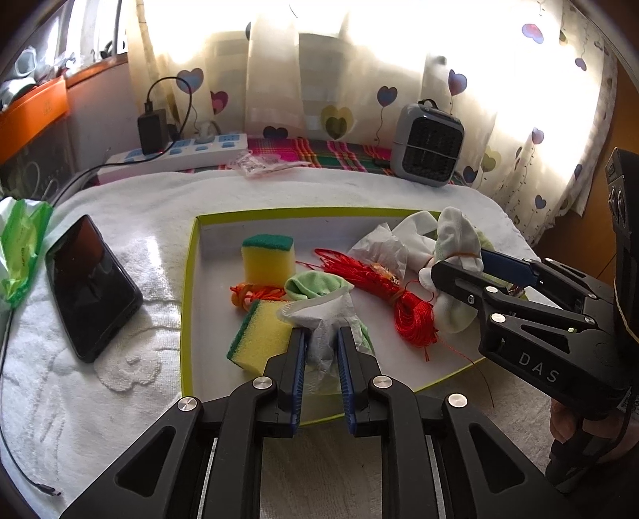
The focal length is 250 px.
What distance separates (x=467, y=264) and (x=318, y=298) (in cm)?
10.2

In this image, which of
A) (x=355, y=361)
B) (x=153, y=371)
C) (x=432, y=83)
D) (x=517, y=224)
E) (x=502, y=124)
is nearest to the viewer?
(x=355, y=361)

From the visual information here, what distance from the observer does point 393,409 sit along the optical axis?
0.064 metres

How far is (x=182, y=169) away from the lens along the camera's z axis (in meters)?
0.294

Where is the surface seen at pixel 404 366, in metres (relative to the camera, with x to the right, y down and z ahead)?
(0.058, 0.064, 0.151)

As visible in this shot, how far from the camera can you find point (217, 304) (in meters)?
0.160

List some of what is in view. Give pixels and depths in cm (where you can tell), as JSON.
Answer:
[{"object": "crumpled white tissue", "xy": [320, 315], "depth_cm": 12.2}, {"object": "green packet", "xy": [20, 248]}, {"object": "yellow-green-rimmed box", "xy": [188, 288], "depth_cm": 13.2}, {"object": "grey heater", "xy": [427, 146], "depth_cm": 32.2}, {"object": "black phone", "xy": [92, 288]}, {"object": "green cloth", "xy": [316, 284], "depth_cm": 15.6}]

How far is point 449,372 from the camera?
0.152 metres

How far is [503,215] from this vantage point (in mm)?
352

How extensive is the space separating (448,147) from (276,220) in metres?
0.316

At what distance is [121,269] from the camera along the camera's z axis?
0.148 m

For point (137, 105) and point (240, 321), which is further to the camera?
point (137, 105)

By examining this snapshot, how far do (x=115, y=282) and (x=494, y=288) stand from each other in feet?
0.822

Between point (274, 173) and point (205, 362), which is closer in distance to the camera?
point (205, 362)

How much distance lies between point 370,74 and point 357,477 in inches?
20.47

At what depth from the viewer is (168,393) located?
11.7cm

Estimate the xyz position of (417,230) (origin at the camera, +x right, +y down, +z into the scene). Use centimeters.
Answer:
(8.8, -3.7, 20.5)

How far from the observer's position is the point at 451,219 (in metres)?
0.146
